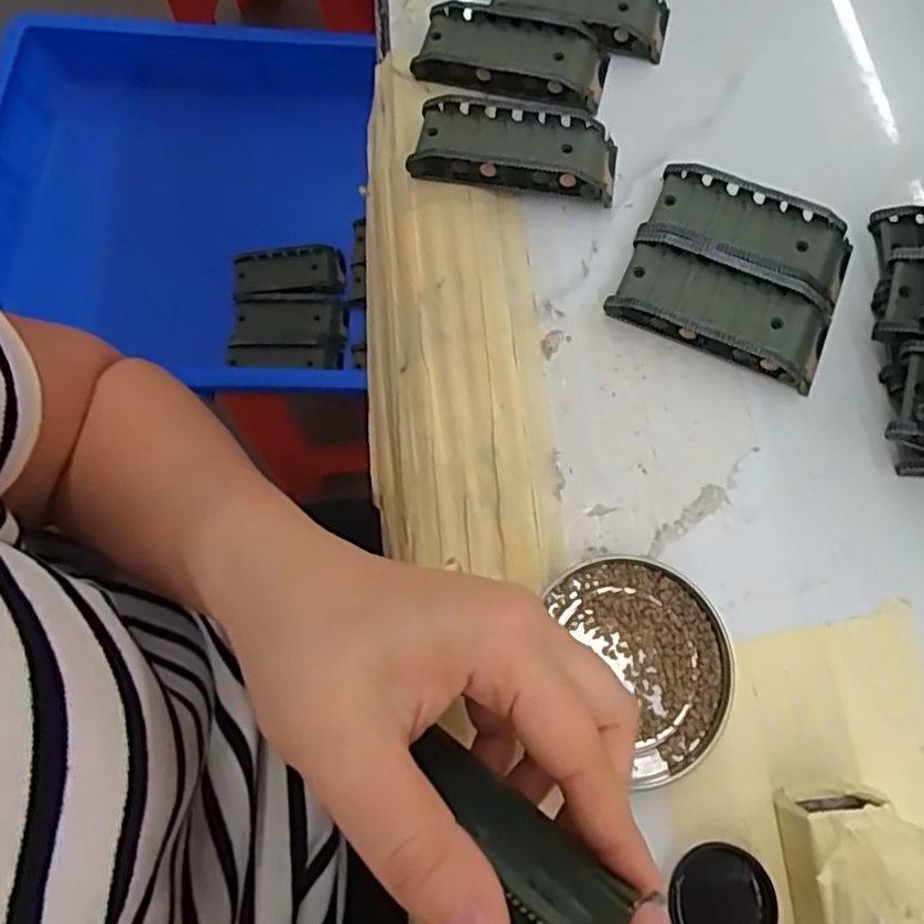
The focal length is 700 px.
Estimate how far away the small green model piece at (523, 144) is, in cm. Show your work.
Endpoints: (417, 136), (616, 164)
Real size ≈ 9.8 cm
Size in the image = √((616 - 417)² + (164 - 136)²) = 201 px
Depth = focal length × real size / size in the image = 700 × 9.8 / 201 = 34.1 cm
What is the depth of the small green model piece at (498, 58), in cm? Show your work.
Endpoints: (423, 39), (605, 73)
Real size ≈ 9.7 cm
Size in the image = √((605 - 423)² + (73 - 39)²) = 185 px
Depth = focal length × real size / size in the image = 700 × 9.7 / 185 = 36.7 cm
